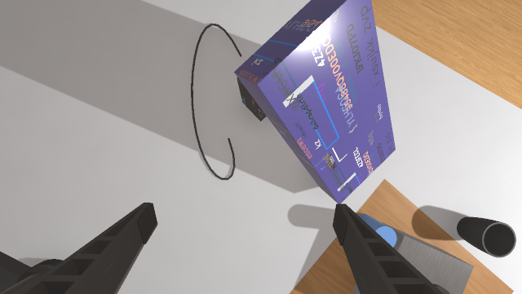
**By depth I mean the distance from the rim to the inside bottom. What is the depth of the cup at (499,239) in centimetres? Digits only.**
4.0

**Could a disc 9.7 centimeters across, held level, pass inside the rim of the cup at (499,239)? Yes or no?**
No.

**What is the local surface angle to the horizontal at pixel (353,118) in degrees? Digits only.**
41

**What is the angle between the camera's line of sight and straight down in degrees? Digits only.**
2

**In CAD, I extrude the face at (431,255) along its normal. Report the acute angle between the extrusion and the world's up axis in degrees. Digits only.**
0

